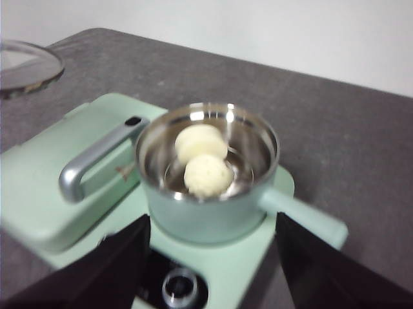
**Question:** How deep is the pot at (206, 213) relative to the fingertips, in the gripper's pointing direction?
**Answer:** Roughly 13.0 cm.

